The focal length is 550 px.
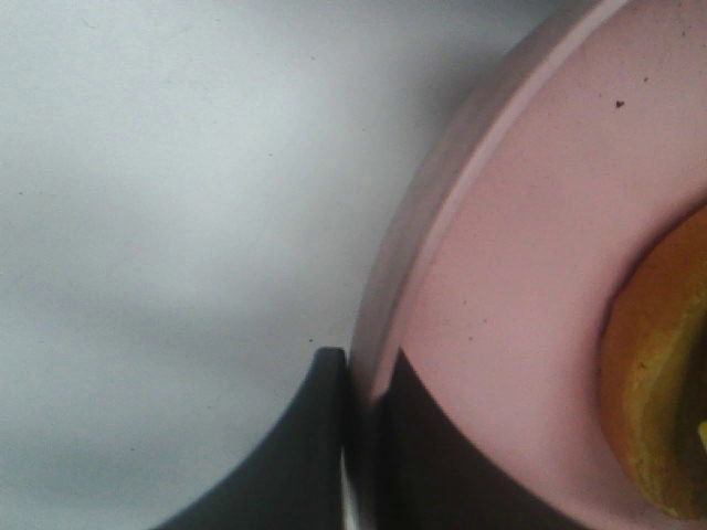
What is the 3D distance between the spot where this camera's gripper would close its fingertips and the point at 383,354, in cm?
2.8

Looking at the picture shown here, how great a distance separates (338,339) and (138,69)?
120 millimetres

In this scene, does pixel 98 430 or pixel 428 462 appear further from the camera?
pixel 98 430

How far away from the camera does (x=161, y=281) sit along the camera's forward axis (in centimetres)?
18.0

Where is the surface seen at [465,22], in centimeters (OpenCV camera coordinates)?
(4.1, -8.2, 20.5)

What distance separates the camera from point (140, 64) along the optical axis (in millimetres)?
161

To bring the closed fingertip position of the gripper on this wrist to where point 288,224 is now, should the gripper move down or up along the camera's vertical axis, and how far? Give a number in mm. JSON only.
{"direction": "up", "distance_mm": 38}

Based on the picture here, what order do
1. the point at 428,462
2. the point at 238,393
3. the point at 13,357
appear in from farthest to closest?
the point at 238,393 > the point at 13,357 > the point at 428,462

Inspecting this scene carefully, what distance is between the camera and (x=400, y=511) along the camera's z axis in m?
0.069

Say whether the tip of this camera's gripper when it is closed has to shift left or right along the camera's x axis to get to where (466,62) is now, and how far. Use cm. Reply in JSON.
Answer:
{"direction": "right", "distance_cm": 4.3}

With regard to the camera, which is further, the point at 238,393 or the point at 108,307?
the point at 238,393

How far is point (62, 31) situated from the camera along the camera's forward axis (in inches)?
5.93

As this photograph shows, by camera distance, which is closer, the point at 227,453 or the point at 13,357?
the point at 13,357

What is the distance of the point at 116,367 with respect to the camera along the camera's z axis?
0.182 meters

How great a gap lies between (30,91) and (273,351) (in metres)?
0.115

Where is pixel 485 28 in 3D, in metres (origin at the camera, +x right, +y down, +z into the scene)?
(0.050, -0.081, 0.209)

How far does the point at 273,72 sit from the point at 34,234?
86 millimetres

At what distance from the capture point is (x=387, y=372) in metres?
0.099

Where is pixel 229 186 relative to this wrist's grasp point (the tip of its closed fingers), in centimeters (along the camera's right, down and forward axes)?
(-4.1, -5.0, 6.2)

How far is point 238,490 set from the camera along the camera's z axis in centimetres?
6.7

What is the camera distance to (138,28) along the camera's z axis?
0.520 ft

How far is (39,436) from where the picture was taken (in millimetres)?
177

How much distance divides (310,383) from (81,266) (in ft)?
0.341

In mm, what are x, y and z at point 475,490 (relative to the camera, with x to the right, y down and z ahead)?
(15, 30, 68)

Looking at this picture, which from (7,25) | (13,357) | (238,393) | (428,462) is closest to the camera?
(428,462)

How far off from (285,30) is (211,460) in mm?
156
